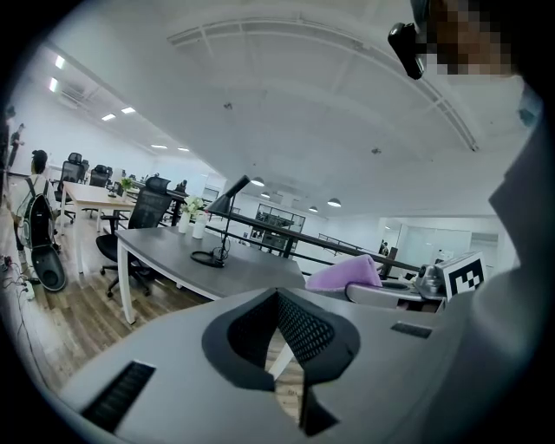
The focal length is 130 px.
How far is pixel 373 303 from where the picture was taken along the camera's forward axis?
0.13m

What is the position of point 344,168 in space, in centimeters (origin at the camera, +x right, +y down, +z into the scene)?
(208.9, -163.6, 368.3)

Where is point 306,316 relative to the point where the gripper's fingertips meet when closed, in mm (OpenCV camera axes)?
(8, 2, -45)

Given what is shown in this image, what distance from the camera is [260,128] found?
3.19 metres

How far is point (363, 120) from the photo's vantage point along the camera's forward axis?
2.05 meters

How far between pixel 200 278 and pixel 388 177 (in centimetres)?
468.4

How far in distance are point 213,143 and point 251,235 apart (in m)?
6.36

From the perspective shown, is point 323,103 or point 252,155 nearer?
point 323,103

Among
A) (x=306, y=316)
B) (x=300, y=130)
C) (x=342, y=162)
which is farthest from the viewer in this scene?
(x=342, y=162)

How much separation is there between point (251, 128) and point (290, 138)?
1.18 metres

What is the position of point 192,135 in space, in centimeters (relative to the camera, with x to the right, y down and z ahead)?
(-206.8, -207.0, 251.1)

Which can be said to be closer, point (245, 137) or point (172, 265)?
point (172, 265)

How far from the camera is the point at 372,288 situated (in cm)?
14.1

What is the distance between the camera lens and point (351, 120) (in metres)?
2.19

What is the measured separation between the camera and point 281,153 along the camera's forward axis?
414.8 cm

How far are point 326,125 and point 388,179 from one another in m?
2.44

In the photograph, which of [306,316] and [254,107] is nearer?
[306,316]

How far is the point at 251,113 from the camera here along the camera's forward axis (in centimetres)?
268.3

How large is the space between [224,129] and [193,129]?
0.87 m

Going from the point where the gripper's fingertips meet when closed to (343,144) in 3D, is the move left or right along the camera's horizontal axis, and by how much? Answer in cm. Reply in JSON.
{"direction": "right", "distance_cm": 169.6}

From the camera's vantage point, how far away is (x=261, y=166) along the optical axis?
5265 millimetres

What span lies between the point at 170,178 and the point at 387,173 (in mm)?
7965

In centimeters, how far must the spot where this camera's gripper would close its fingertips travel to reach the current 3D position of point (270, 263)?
93.3

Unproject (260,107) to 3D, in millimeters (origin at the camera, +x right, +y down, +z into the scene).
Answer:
(-412, -2664, 2502)

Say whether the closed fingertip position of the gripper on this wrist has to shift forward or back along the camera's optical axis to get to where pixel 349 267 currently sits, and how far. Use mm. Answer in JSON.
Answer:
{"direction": "forward", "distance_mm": 65}

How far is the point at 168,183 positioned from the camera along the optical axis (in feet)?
3.73

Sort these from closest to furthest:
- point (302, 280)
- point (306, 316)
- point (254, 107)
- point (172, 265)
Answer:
1. point (306, 316)
2. point (172, 265)
3. point (302, 280)
4. point (254, 107)
